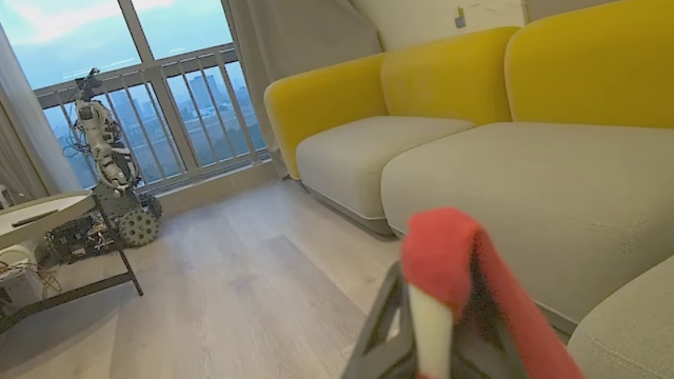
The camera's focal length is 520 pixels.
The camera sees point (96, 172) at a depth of 322 centimetres.
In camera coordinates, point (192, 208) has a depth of 370 centimetres.
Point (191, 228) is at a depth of 319 centimetres.
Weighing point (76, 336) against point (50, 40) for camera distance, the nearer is point (76, 336).
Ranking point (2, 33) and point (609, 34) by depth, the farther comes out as point (2, 33).
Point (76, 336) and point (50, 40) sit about 226 centimetres from each other.
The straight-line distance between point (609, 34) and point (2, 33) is 338 centimetres.
